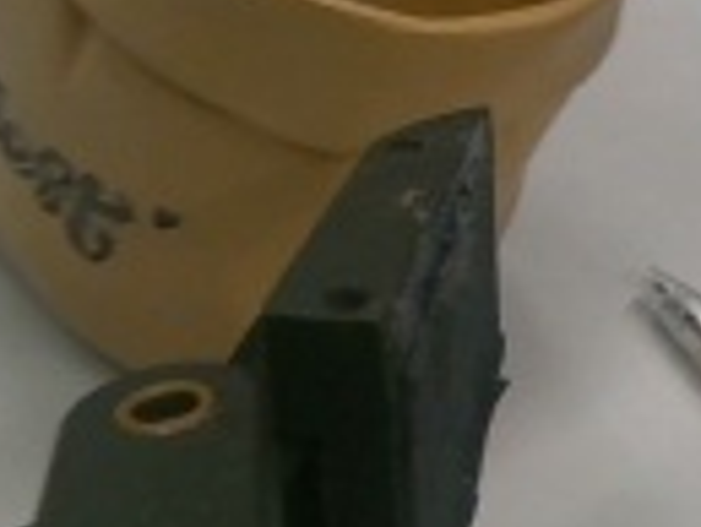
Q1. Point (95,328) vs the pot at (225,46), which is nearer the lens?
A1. The pot at (225,46).

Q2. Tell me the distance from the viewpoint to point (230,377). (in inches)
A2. Approximately 3.1 inches.

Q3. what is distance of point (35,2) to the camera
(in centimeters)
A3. Approximately 13.7 centimeters.

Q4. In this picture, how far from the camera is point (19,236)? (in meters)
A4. Approximately 0.163 meters.

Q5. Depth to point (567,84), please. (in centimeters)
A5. Approximately 13.7 centimeters.

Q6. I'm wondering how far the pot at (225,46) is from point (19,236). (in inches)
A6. Approximately 2.1 inches.

